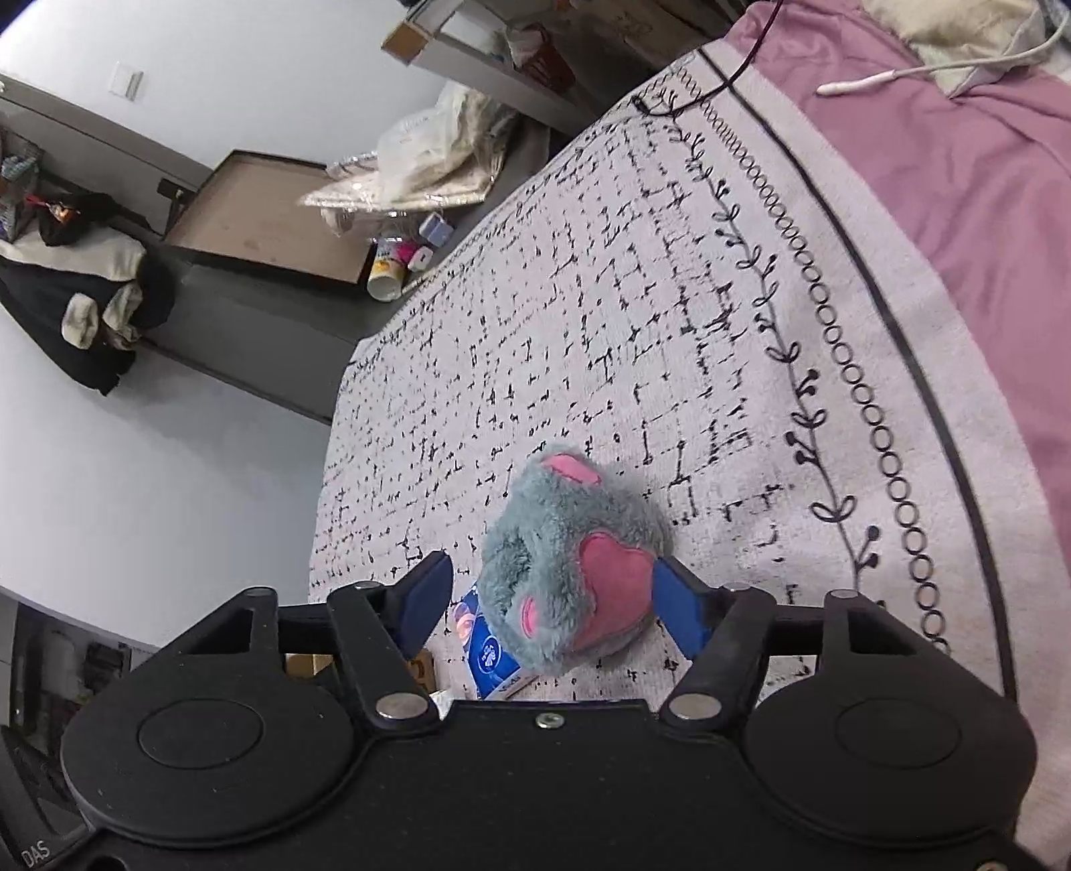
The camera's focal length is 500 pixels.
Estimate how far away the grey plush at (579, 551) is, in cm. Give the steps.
Real size ≈ 8.7 cm
Endpoints: (521, 664), (616, 483)
Apparent size = sqrt((616 - 521)^2 + (664 - 483)^2) = 204 px
Distance from the camera = focal length * real size / apparent size = 500 * 8.7 / 204 = 21.3 cm
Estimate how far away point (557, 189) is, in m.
0.40
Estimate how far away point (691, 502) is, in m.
0.21
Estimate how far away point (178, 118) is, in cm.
66.1
